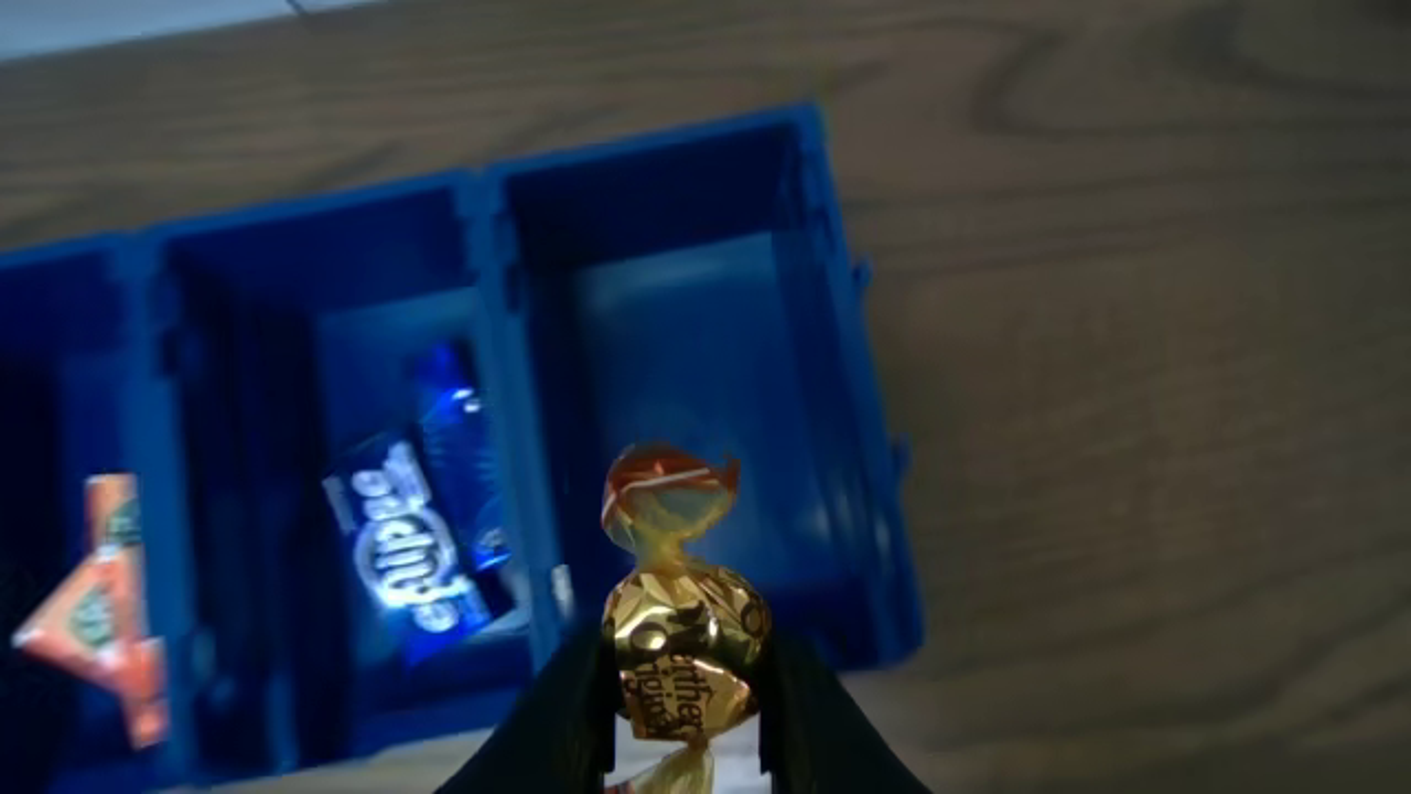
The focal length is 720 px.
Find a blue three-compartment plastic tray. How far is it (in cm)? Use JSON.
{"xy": [633, 272], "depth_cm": 28.4}
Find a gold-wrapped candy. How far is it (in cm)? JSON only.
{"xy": [688, 614], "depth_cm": 9.1}
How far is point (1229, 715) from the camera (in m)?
0.262
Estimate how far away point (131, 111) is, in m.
0.301
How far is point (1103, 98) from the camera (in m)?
0.298
